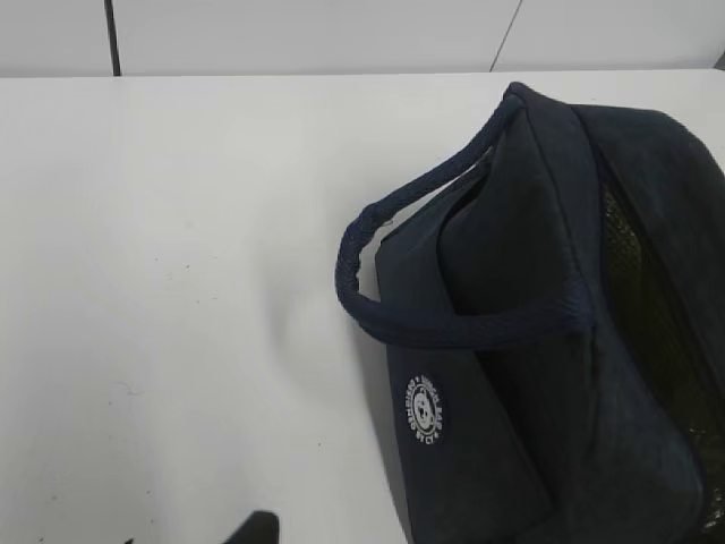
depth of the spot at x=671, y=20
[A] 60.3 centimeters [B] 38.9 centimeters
A
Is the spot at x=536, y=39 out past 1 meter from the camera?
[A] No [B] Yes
A
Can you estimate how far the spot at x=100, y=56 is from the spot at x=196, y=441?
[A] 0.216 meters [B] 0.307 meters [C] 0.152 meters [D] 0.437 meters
B
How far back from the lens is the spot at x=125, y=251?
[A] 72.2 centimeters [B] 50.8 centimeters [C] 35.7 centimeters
C
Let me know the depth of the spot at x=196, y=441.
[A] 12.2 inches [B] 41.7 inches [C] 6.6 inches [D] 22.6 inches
A
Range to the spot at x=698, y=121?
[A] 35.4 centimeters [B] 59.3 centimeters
B
